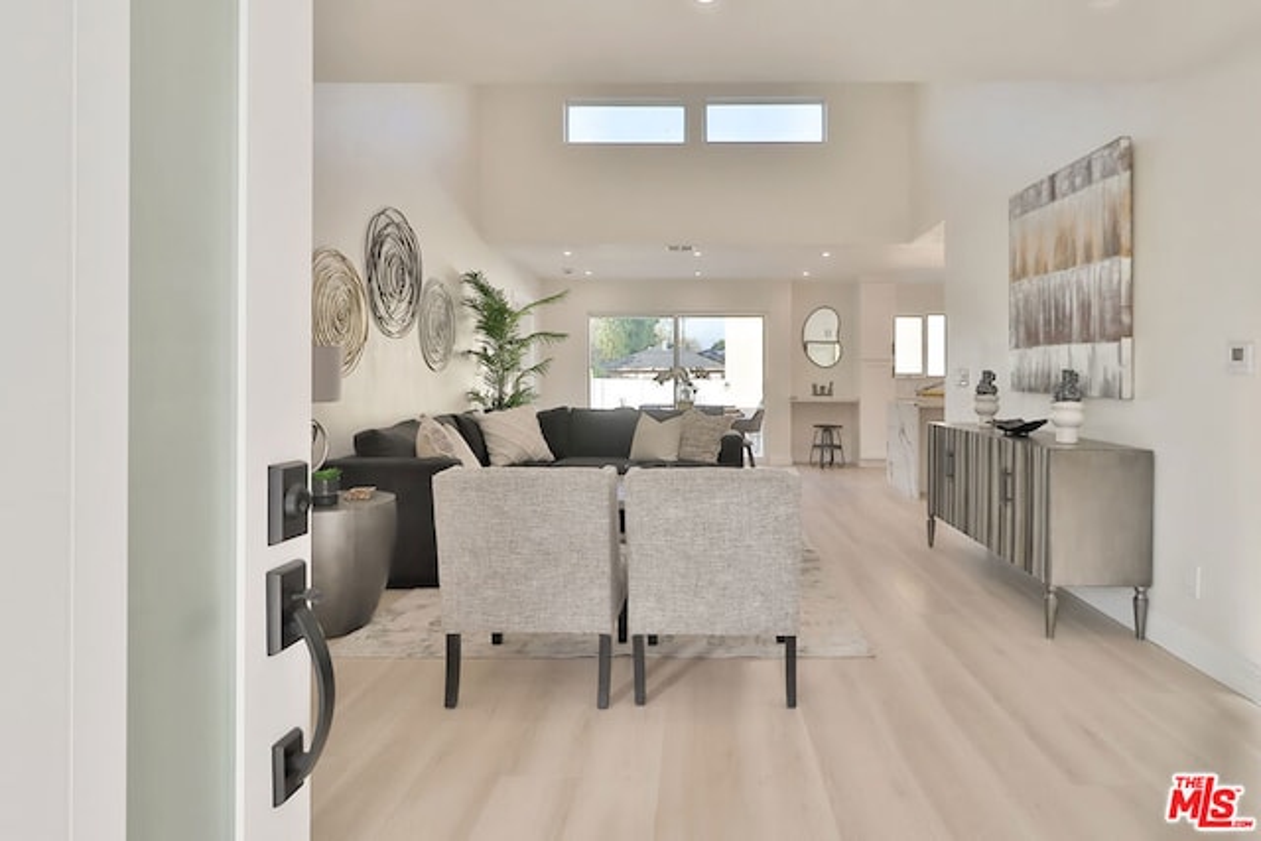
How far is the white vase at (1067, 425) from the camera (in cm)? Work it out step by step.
Endpoints: (1067, 400), (1067, 444)
Physical size ≈ 20.6 cm
Size in the image = 444 − 400 = 44 px
Focal length ≈ 850 px
Depth = focal length × physical size / size in the image = 850 × 20.6 / 44 = 398.0 cm
